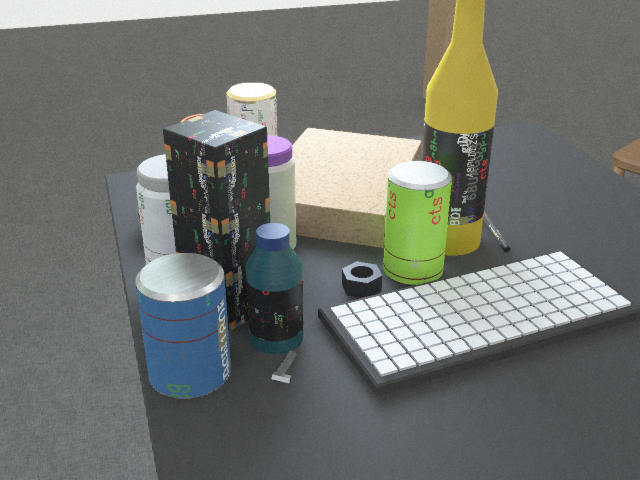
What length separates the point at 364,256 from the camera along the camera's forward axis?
88.6cm

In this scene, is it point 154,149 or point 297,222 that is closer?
point 297,222

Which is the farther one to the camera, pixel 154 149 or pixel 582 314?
pixel 154 149

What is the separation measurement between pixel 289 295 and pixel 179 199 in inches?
5.48

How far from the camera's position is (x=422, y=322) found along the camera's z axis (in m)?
0.745

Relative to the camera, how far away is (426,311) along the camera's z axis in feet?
2.496

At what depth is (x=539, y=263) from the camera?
0.845m

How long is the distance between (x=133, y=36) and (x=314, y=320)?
4286mm

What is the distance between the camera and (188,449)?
0.621 meters

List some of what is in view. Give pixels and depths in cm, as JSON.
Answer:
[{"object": "hex key", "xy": [283, 369], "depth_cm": 69.8}, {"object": "box", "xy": [219, 195], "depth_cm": 68.4}]

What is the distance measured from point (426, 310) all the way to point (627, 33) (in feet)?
15.045

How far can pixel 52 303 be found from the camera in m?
2.188

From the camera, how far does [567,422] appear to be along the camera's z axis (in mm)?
649

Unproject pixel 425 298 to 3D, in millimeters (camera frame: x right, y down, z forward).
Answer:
(107, 59, 781)

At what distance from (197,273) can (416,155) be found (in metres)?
0.486

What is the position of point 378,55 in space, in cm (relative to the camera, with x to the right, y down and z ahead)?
(33.1, -104.2, 434.1)

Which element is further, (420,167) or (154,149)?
(154,149)

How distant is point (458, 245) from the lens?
2.894 feet
